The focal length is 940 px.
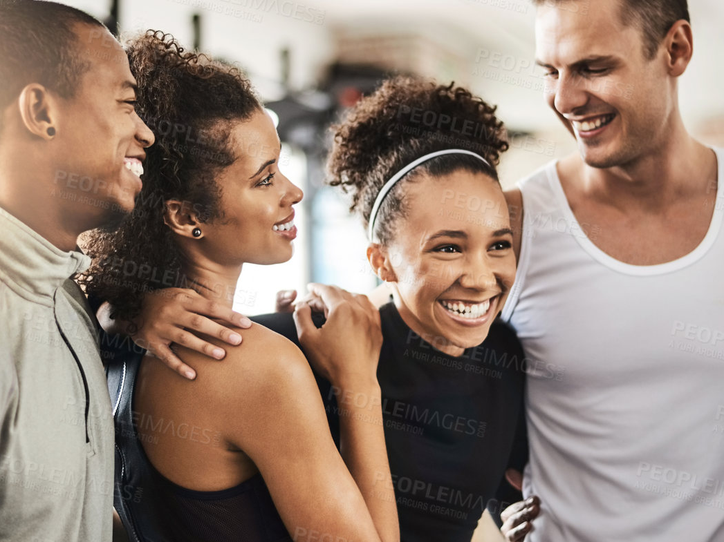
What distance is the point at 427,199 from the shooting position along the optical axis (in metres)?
1.66

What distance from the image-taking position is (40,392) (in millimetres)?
1164

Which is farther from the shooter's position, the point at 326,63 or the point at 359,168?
the point at 326,63

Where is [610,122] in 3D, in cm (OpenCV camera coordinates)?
(46, -28, 172)

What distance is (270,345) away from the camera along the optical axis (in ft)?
4.43

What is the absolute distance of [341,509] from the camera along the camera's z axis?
1279mm

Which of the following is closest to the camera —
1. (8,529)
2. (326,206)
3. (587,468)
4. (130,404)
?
(8,529)

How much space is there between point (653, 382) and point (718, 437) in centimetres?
15

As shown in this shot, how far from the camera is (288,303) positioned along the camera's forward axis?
1.84m

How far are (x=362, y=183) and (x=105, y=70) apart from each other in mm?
659

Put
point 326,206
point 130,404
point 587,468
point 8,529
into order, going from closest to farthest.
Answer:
point 8,529 < point 130,404 < point 587,468 < point 326,206

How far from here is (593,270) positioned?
5.65 ft

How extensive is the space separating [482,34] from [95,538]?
6600 mm

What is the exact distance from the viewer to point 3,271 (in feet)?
3.83

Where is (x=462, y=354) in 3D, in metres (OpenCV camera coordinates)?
(0.18, 0.15, 1.67)

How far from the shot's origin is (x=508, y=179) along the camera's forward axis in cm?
937

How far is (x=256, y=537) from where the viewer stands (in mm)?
1322

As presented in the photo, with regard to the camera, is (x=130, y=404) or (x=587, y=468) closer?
(x=130, y=404)

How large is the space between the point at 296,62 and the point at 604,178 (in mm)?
5110

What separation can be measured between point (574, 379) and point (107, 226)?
883 millimetres

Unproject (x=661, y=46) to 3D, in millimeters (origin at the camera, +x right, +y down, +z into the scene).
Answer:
(577, -434, 1776)

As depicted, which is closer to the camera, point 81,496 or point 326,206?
point 81,496

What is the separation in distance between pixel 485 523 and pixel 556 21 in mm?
3082
